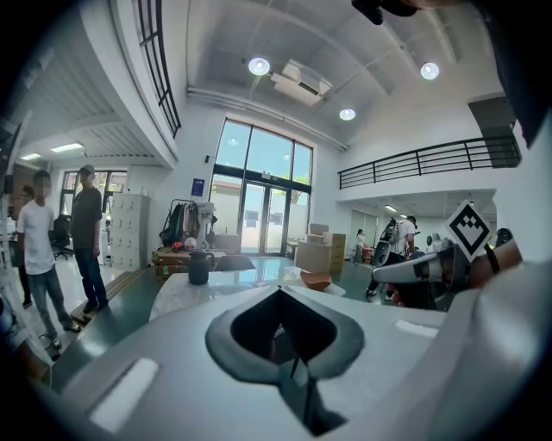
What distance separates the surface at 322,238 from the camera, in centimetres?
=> 285 cm.
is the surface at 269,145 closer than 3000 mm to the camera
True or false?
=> False.
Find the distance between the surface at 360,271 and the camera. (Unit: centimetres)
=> 350 cm.
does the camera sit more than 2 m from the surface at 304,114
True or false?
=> True.
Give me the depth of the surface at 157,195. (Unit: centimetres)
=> 251 cm.
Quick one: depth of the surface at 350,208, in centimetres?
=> 538 cm.
